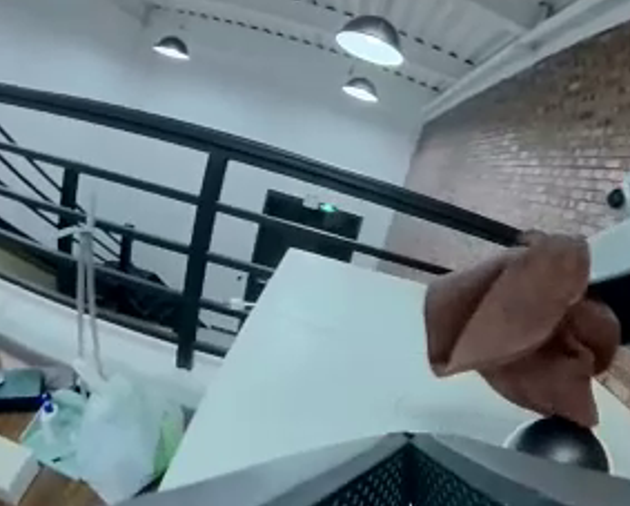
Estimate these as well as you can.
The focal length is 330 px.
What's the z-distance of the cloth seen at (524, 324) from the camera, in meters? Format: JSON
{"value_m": 0.162}
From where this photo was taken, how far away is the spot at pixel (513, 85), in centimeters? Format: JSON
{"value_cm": 248.8}
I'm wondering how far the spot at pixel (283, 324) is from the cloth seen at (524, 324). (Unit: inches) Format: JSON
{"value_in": 12.3}
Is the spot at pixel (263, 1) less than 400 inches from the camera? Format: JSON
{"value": true}
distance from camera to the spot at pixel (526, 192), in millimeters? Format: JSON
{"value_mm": 1908}
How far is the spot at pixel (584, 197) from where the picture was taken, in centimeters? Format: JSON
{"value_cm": 133.2}
